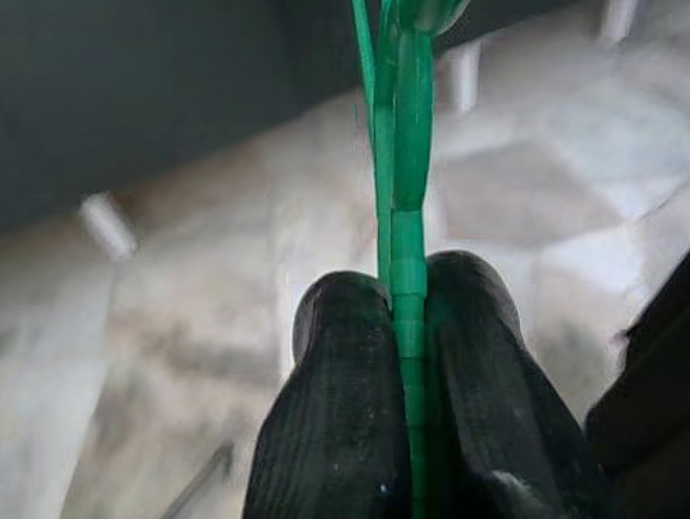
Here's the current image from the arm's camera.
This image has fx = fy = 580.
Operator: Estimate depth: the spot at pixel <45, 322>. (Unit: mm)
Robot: 1022 mm
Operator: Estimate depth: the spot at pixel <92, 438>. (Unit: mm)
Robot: 880 mm
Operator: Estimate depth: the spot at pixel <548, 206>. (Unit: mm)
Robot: 982 mm
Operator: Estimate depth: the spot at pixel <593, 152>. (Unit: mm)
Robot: 1035 mm
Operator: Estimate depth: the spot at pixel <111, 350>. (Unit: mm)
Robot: 964 mm
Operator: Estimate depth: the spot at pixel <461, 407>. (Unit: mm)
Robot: 61 mm
